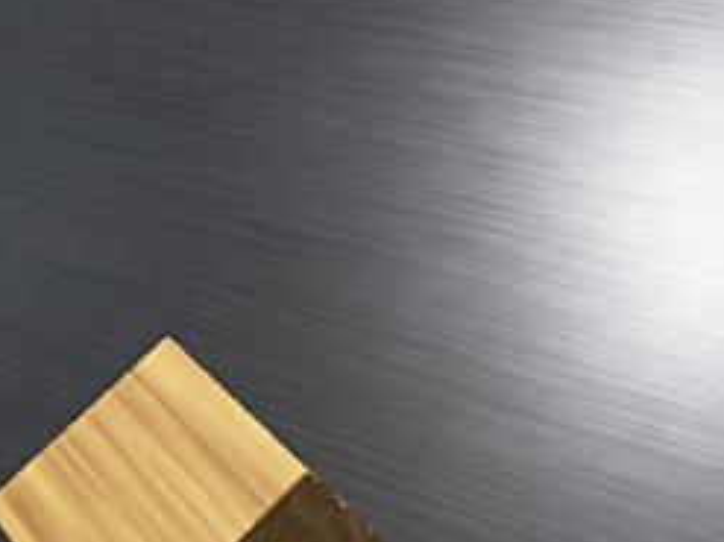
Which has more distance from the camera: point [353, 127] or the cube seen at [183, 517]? point [353, 127]
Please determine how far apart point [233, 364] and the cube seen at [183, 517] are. 6 cm
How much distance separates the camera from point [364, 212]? 21 cm
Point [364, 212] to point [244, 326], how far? 4 cm
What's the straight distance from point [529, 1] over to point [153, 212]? 11 cm
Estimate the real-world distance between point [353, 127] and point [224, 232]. 4 cm
